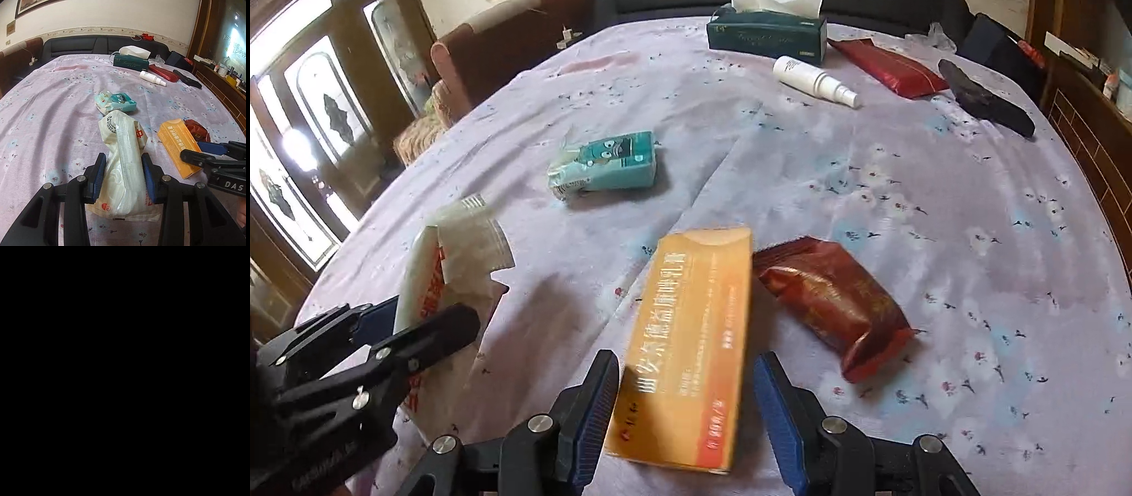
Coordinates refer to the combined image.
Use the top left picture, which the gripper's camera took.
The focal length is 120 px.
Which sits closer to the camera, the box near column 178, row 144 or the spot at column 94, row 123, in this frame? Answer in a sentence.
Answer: The box near column 178, row 144 and the spot at column 94, row 123 differ in depth, and the closer of them is the box near column 178, row 144.
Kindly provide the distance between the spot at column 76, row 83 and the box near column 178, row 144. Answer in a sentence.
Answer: Taking depth into account, the spot at column 76, row 83 and the box near column 178, row 144 are 30.1 cm apart.
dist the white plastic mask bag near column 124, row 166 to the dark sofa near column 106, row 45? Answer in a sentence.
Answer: The direct distance between the white plastic mask bag near column 124, row 166 and the dark sofa near column 106, row 45 works out to 152.6 cm.
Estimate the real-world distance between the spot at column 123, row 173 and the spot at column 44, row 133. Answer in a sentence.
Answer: The direct distance between the spot at column 123, row 173 and the spot at column 44, row 133 works out to 15.9 cm.
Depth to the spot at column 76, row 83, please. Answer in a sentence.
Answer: The z-distance from the camera to the spot at column 76, row 83 is 30.7 cm.
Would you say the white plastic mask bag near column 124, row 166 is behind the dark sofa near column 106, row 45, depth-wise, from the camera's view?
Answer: no
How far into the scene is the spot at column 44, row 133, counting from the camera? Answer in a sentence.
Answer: Relative to the camera, the spot at column 44, row 133 sits at a depth of 16.9 cm.
